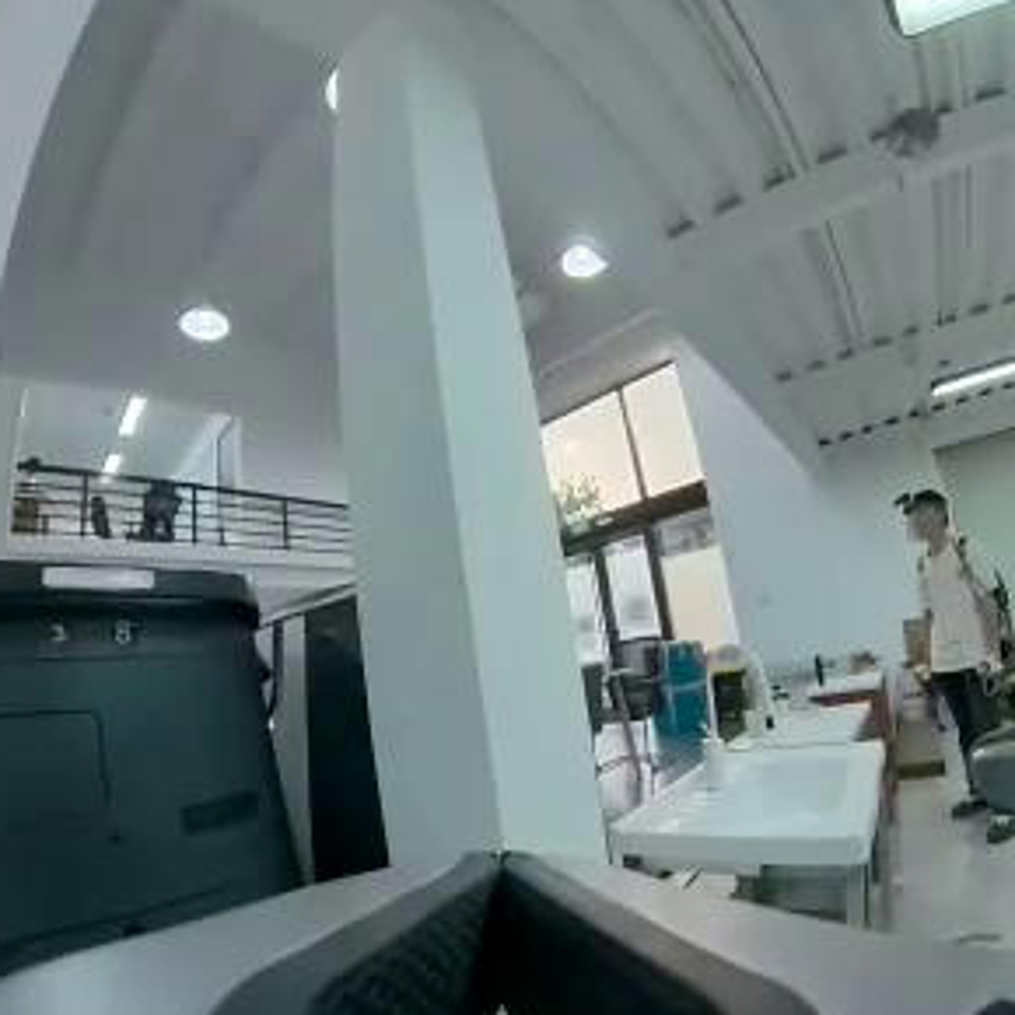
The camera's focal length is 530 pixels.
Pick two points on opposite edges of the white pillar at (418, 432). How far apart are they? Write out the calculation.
Physical span ~ 29.7 cm
Endpoints: (345, 443), (536, 416)
Apparent span = sqrt((536 - 345)**2 + (443 - 416)**2) = 193 px
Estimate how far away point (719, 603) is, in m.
5.187
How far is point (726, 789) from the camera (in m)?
1.150
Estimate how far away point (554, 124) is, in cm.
136.3
